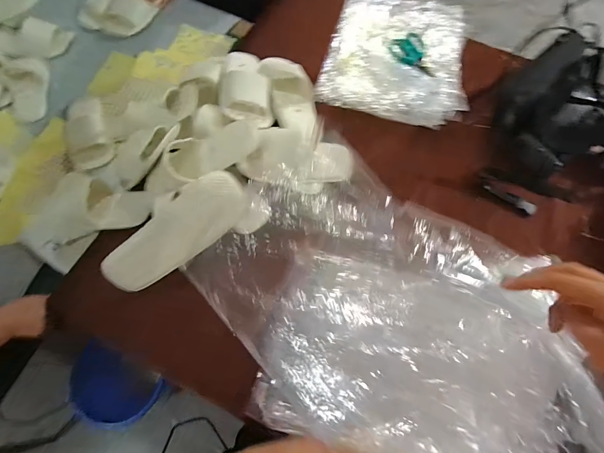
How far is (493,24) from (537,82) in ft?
5.640

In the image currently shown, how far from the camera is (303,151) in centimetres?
61.0

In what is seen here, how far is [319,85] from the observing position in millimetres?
720

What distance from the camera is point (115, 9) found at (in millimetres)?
964

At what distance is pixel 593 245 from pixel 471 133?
314mm

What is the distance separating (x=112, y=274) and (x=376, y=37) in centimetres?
78.0

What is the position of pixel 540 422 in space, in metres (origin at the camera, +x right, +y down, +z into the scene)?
(0.351, 0.289, 0.472)

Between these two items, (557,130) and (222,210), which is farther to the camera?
(557,130)

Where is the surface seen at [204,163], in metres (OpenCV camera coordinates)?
(-0.181, -0.117, 0.597)

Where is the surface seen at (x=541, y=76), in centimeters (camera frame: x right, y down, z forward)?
(47.4, -29.6, 63.3)

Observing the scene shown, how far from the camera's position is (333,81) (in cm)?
71.8

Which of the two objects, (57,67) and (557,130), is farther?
(57,67)

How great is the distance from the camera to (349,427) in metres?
0.479

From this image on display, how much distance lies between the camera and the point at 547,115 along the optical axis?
664mm

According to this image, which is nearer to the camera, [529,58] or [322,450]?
[322,450]

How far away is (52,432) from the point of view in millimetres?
1077

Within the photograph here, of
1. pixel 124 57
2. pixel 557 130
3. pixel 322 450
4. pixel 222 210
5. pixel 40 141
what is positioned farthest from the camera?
pixel 124 57

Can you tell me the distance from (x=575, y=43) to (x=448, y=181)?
38.9cm

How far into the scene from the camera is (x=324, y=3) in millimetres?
897

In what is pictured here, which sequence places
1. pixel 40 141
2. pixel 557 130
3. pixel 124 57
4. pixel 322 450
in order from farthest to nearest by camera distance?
1. pixel 124 57
2. pixel 40 141
3. pixel 557 130
4. pixel 322 450

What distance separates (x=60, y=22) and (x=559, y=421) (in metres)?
1.448

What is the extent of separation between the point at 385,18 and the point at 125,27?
0.781 m

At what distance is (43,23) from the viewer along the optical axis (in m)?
0.884
